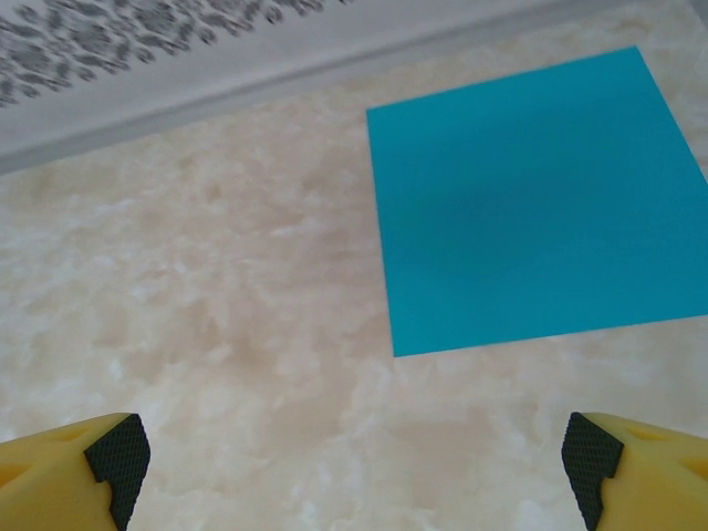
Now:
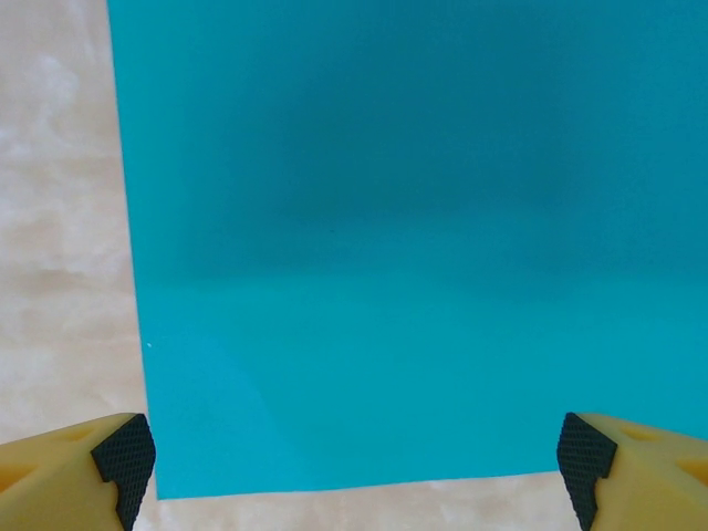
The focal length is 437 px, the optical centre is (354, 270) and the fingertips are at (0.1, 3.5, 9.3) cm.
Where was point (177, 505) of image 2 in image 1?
[405, 360]
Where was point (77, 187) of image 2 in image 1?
[354, 214]
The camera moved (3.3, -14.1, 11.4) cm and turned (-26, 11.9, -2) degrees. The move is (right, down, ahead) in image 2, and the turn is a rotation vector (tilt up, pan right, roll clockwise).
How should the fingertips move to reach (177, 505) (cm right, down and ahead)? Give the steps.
Match in image 1: (405, 360)
Lens distortion: small
Corrected for the turn = (405, 360) rotated by (26, -11.9, 2) degrees = (313, 158)
Parallax in y = 158 - 505 = -347 px
Pixels from centre = 158 - 270 = -112 px
Depth = (focal length * move down - pixels from centre * move ahead) / parallax = (437 * (-14.1) - (-112) * 11.4) / (-347) = (-6161.7 - (-1276.8)) / (-347) = -4884.9 / (-347) = 14.1 cm
Right of the camera = (x - centre x) * depth / focal length = (177 - 354) * 14.1 / 437 = -5.7 cm
Down from the camera = (y - centre y) * depth / focal length = (505 - 270) * 14.1 / 437 = 7.6 cm
From the fingertips = (right, down, depth) - fingertips = (-5.7, 7.6, 14.1) - (0.1, 3.5, 9.3) = (-5.8, 4.1, 4.8) cm
Between the fingers? no
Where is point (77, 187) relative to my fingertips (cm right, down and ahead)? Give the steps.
Match in image 1: (354, 214)
Lens distortion: small
Corrected for the turn = (354, 214) rotated by (26, -11.9, 2) degrees = (258, -24)
Parallax in y = -24 - 187 = -211 px
Pixels from centre = -24 - 270 = -294 px
Depth = (focal length * move down - pixels from centre * move ahead) / parallax = (437 * (-14.1) - (-294) * 11.4) / (-211) = (-6161.7 - (-3351.6)) / (-211) = -2810.1 / (-211) = 13.3 cm
Right of the camera = (x - centre x) * depth / focal length = (77 - 354) * 13.3 / 437 = -8.4 cm
Down from the camera = (y - centre y) * depth / focal length = (187 - 270) * 13.3 / 437 = -2.5 cm
From the fingertips = (right, down, depth) - fingertips = (-8.4, -2.5, 13.3) - (0.1, 3.5, 9.3) = (-8.5, -6.0, 4.0) cm
Between the fingers? no
